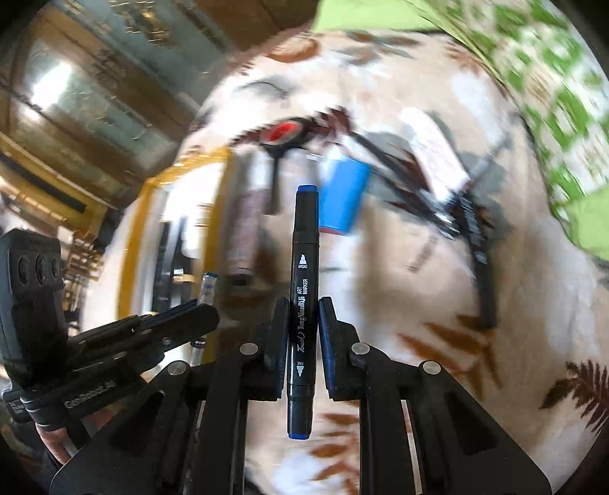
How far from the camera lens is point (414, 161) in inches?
7.06

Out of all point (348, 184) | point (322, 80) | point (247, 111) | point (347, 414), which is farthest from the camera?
point (247, 111)

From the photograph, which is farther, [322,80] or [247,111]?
[247,111]

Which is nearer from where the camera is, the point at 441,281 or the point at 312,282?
the point at 312,282

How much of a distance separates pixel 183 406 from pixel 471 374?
0.16m

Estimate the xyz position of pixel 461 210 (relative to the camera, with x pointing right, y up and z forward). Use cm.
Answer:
(11.1, 2.7, 13.5)

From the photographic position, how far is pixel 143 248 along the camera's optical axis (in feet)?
1.03

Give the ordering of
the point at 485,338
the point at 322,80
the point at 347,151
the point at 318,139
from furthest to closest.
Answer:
the point at 322,80 > the point at 318,139 > the point at 347,151 > the point at 485,338

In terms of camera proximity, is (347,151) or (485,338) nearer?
(485,338)

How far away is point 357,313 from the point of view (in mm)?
163

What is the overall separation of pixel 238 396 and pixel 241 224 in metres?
0.21

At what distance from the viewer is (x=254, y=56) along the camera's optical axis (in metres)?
0.47

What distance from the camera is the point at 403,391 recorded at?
0.06m

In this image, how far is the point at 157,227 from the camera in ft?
1.11

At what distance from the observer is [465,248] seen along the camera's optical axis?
137 mm

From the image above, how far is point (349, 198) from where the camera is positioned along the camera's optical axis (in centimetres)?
18.2

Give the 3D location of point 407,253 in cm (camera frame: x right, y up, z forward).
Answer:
(7.6, -0.3, 15.9)

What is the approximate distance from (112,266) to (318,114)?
239.8 cm

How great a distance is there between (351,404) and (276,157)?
0.845ft

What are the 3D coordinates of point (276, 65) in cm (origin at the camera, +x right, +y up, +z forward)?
(-5.2, 37.6, 37.3)

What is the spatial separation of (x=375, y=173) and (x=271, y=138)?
0.439 ft

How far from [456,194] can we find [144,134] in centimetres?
178.4

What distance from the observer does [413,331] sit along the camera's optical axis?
0.458 feet
